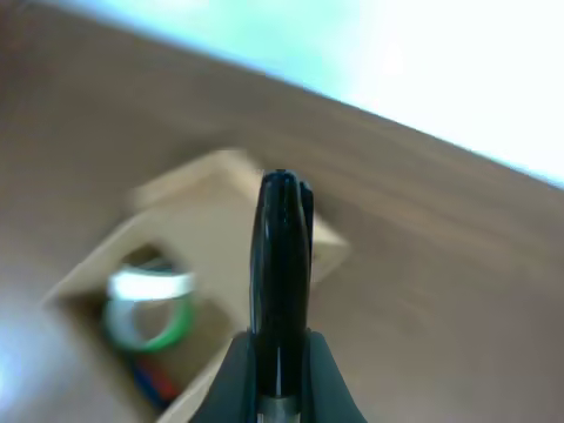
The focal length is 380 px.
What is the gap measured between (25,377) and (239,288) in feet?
0.971

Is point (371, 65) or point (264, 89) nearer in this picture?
point (371, 65)

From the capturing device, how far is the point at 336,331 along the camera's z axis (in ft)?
1.521

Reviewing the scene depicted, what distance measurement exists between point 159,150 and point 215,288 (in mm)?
247

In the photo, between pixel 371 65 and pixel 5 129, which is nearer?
pixel 371 65

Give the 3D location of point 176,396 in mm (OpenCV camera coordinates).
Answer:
(-125, 221, 452)

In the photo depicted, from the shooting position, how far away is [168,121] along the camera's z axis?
0.615 meters

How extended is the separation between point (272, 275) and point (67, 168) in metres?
0.622

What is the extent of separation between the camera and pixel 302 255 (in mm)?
84

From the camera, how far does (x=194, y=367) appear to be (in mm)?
463

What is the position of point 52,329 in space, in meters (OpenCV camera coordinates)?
(-0.304, 0.156, 0.501)

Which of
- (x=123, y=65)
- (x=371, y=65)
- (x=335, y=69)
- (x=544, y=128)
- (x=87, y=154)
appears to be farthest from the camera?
(x=123, y=65)

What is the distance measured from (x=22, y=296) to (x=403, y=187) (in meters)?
0.549

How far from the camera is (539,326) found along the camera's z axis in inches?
17.42

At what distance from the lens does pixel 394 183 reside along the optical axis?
531 mm

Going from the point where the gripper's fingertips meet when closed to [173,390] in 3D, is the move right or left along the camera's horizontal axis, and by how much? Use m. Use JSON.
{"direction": "left", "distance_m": 0.130}

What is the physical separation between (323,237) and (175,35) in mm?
468

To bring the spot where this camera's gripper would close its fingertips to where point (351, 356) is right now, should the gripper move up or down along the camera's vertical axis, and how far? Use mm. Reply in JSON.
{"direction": "down", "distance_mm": 137}

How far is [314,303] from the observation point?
0.479 meters

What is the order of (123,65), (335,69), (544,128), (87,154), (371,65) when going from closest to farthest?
(544,128), (371,65), (335,69), (87,154), (123,65)

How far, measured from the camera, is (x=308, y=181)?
0.546 meters

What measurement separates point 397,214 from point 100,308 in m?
0.408

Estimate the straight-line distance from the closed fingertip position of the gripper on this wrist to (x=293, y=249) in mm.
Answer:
29

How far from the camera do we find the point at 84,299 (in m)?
0.463

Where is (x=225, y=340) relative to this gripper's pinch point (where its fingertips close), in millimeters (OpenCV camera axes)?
(-70, 125, 377)

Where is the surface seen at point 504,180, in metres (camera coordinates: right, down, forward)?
(0.303, -0.042, 0.516)

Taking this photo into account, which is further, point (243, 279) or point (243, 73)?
point (243, 73)
